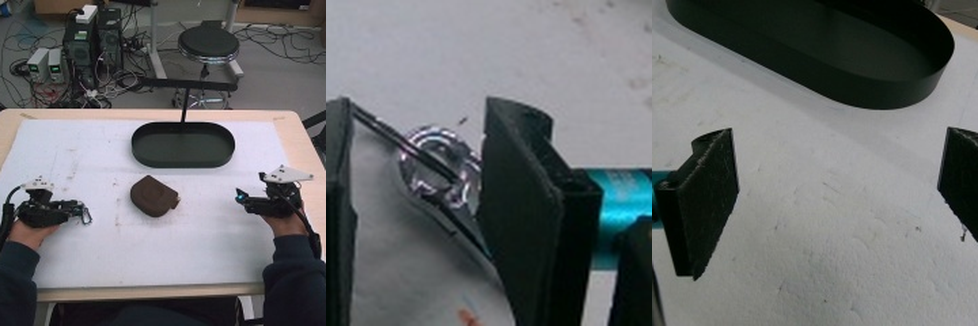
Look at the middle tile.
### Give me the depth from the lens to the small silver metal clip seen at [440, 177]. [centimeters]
13.0 centimetres

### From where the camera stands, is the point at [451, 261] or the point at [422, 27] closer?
The point at [451, 261]

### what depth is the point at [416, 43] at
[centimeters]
14.8 centimetres

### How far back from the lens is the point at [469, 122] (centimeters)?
14.4 centimetres

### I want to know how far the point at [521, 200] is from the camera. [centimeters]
8.8 centimetres

